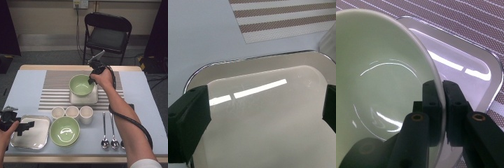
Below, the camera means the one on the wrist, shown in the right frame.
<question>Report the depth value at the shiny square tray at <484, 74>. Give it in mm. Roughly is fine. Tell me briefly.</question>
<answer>Maybe 173 mm.</answer>
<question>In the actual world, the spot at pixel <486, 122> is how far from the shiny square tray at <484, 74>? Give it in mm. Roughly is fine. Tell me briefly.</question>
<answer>approx 119 mm</answer>
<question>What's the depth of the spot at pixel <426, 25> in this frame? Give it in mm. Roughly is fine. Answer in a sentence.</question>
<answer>I'd say 190 mm.</answer>
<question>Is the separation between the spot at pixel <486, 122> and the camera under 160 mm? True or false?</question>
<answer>True.</answer>
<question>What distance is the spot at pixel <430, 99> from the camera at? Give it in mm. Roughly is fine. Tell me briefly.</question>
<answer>81 mm, roughly.</answer>
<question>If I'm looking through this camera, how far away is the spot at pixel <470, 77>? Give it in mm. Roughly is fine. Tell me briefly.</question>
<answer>177 mm or so.</answer>
